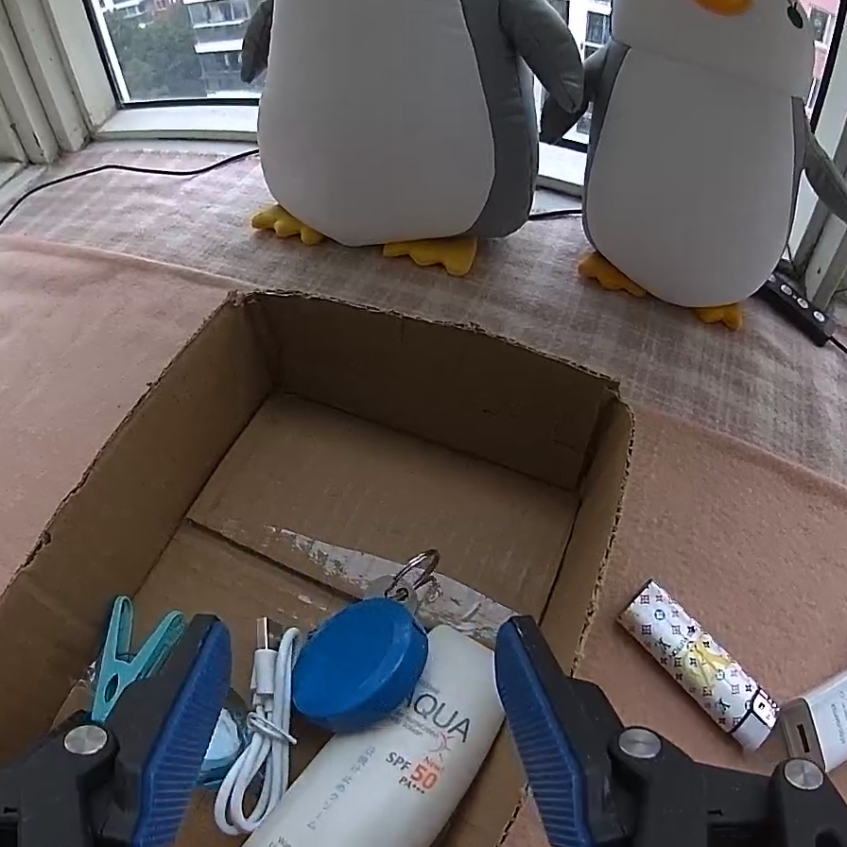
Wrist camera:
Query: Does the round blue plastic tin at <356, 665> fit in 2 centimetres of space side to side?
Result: Nope
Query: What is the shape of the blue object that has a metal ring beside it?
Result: Round, like a disc
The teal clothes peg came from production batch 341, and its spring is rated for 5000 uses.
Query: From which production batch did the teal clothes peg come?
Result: Batch 341
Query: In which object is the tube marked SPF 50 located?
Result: The open cardboard box
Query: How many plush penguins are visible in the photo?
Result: There are two plush penguins.
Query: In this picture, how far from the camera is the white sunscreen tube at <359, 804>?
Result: About 15.5 centimetres
